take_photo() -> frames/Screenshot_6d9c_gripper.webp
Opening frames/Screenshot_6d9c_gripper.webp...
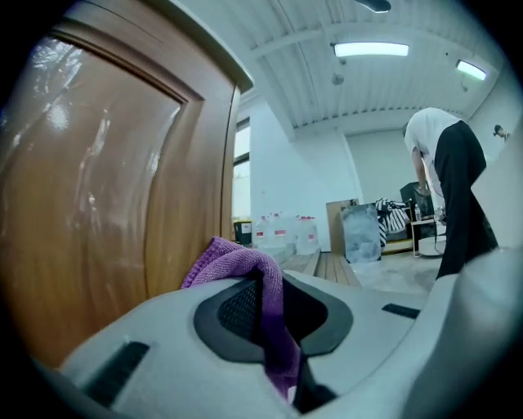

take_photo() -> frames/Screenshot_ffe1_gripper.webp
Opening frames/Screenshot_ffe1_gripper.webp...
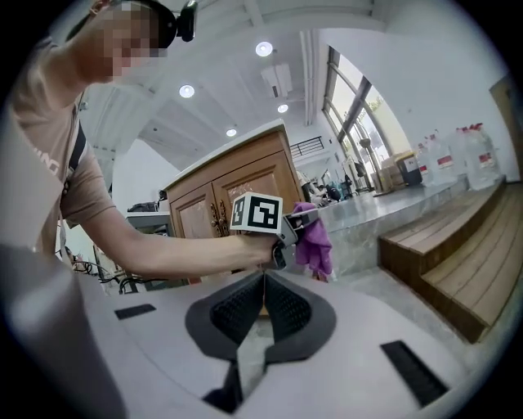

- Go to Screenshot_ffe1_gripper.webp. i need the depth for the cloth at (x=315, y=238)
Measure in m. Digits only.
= 0.28
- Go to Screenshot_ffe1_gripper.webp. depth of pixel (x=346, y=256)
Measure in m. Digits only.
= 0.65
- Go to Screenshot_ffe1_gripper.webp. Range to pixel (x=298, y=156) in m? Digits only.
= 6.08
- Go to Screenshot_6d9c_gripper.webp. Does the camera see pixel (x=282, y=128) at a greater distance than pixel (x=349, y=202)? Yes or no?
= Yes
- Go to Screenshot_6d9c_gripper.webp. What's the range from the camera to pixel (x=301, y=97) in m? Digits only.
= 1.80
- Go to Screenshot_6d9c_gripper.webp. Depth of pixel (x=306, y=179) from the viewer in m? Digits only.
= 2.49
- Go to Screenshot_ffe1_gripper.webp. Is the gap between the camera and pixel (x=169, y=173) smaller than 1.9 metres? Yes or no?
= No
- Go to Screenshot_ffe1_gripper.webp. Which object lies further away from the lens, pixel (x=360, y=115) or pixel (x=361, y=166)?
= pixel (x=361, y=166)
